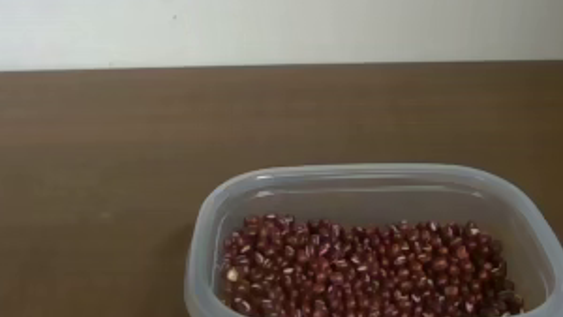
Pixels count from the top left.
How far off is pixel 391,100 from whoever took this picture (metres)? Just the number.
0.557
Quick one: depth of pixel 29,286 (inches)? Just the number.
14.1
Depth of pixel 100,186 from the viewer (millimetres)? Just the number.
444
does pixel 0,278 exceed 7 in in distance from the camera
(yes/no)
Yes.
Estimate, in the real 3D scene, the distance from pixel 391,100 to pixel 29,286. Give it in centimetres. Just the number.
34.2
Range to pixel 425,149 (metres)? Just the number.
0.484
